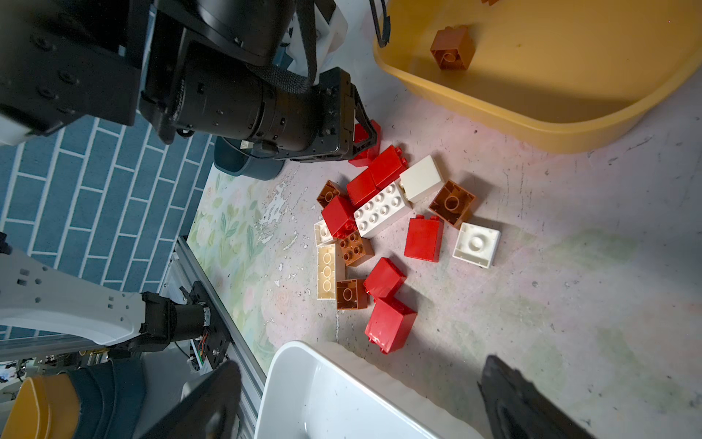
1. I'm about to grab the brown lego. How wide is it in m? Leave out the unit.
0.044
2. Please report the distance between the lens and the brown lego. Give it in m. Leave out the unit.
0.242
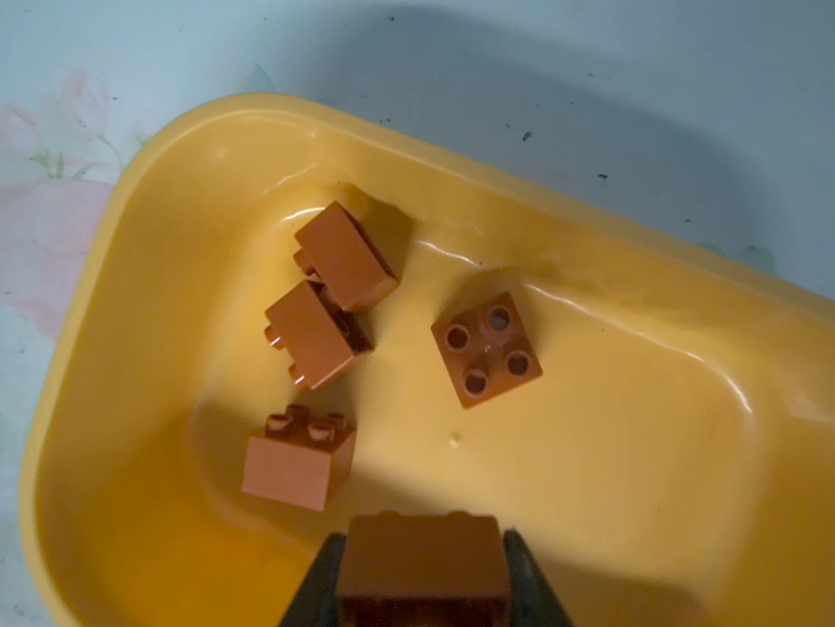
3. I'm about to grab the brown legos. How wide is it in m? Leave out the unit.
0.032
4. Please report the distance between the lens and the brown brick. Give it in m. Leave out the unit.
0.073
